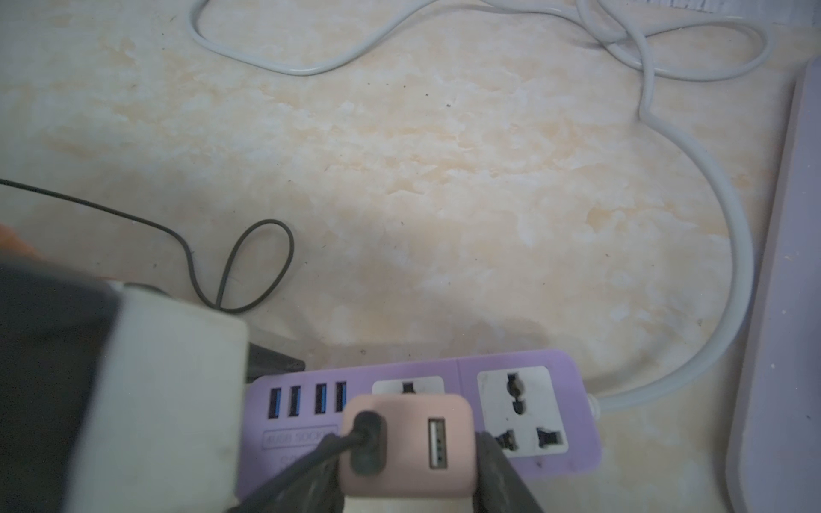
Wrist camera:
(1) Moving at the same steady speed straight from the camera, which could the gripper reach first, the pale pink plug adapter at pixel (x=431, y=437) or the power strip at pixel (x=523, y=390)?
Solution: the pale pink plug adapter
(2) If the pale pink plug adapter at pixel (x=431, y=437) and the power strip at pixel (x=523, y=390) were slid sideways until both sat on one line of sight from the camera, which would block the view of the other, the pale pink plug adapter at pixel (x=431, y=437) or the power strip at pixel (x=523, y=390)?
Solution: the pale pink plug adapter
